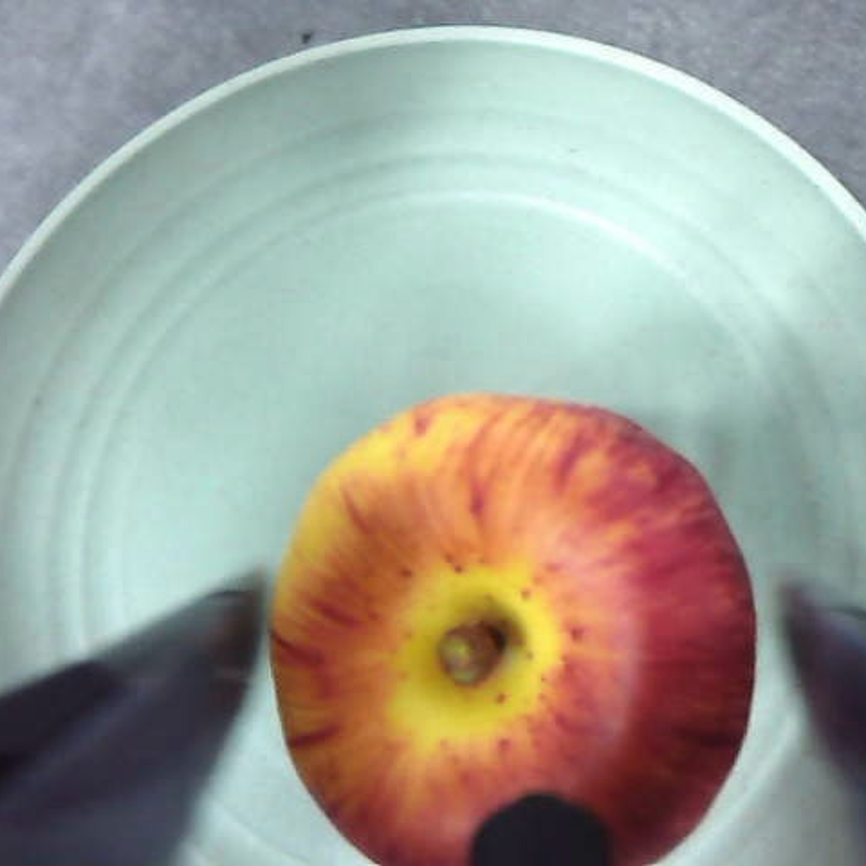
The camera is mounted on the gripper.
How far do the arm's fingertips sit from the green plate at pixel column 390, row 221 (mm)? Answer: 97
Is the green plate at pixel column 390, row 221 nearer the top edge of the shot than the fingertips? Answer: yes
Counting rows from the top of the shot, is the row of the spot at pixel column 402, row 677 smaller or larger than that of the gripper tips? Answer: larger
